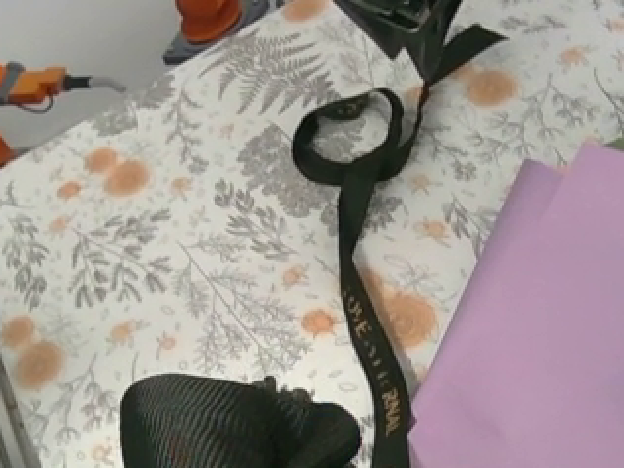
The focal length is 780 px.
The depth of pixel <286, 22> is 74 cm.
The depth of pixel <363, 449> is 45 cm.
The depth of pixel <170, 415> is 11 cm.
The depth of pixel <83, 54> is 76 cm.
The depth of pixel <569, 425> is 40 cm.
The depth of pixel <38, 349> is 57 cm.
